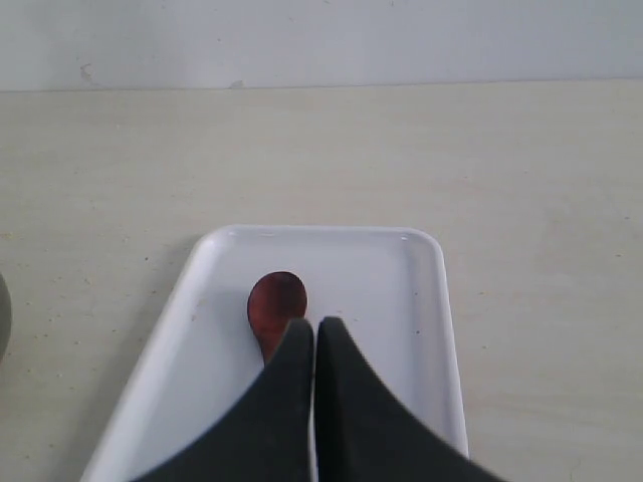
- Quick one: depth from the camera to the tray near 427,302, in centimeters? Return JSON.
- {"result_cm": 35.2}
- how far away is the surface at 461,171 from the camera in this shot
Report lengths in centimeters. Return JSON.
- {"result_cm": 49.6}
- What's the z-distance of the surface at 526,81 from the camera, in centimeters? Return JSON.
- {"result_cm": 66.7}
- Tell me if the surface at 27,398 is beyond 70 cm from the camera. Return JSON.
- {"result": false}
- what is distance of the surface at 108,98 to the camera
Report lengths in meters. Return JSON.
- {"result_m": 0.698}
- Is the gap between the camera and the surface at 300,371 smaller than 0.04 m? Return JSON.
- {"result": false}
